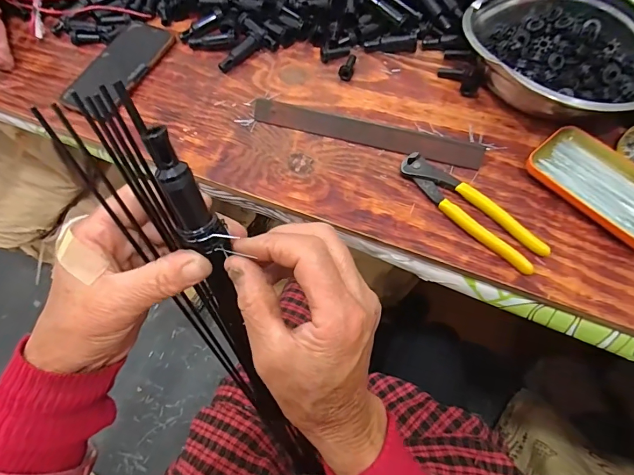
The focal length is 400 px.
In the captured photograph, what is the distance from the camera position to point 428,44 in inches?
20.67

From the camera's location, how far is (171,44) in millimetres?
566

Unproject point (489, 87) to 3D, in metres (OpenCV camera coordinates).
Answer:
(0.208, -0.182, 0.487)

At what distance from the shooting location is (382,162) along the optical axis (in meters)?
0.45

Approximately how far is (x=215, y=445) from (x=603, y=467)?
0.81m

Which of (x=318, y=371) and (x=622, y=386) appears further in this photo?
(x=622, y=386)

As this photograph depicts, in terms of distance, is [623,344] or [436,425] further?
[436,425]

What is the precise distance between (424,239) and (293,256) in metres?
0.23

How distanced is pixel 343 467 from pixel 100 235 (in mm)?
196

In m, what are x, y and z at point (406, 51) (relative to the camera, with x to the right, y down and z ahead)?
(0.118, -0.245, 0.531)

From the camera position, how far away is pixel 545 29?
0.48m

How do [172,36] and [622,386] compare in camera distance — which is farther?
[622,386]

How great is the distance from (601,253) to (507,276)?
94 mm

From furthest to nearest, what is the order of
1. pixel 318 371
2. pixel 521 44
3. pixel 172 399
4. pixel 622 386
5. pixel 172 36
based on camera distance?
pixel 172 399
pixel 622 386
pixel 172 36
pixel 521 44
pixel 318 371

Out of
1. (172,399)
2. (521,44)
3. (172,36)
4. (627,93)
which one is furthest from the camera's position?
(172,399)

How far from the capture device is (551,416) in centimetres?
87.5

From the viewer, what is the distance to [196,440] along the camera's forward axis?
0.48m

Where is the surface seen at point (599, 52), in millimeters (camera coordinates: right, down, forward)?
(313, -205, 447)

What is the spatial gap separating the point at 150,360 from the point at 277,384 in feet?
3.49

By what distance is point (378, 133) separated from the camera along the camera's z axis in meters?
0.47

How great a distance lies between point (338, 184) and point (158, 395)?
951mm

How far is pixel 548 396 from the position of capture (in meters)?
0.98

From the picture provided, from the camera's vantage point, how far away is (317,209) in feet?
1.41
